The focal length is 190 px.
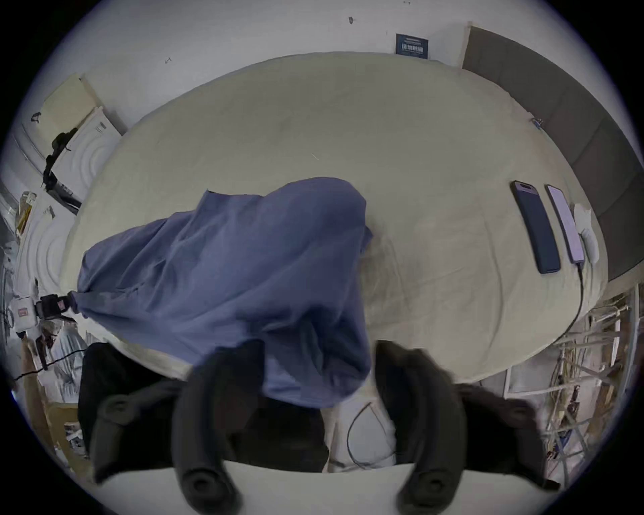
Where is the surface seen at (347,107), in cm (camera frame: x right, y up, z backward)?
(4.3, 25.5, -25.4)

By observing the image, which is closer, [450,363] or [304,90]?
[450,363]

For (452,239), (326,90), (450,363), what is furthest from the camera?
(326,90)

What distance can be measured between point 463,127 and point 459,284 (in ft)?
0.951

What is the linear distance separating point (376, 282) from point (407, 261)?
36mm

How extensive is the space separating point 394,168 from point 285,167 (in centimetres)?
13.1

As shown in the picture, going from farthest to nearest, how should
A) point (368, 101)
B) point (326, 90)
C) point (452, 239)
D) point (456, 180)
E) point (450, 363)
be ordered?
point (326, 90) → point (368, 101) → point (456, 180) → point (452, 239) → point (450, 363)

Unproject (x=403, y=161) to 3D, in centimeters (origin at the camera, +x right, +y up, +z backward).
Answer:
(10.0, 11.9, -20.2)

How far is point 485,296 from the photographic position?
144mm

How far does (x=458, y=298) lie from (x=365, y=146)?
208 mm

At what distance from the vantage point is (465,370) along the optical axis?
124 mm

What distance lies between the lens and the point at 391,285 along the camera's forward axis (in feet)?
0.522

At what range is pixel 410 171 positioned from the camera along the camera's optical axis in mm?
196

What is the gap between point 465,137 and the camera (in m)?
0.213

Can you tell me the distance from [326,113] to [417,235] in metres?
0.242

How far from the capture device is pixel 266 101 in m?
0.294

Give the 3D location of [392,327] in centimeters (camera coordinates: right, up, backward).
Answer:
(6.0, -5.9, -14.9)

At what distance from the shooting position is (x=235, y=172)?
224mm

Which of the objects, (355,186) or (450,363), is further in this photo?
(355,186)

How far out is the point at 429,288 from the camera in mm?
154

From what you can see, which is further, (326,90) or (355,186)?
(326,90)

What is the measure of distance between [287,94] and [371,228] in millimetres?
358

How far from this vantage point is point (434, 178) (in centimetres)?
19.0
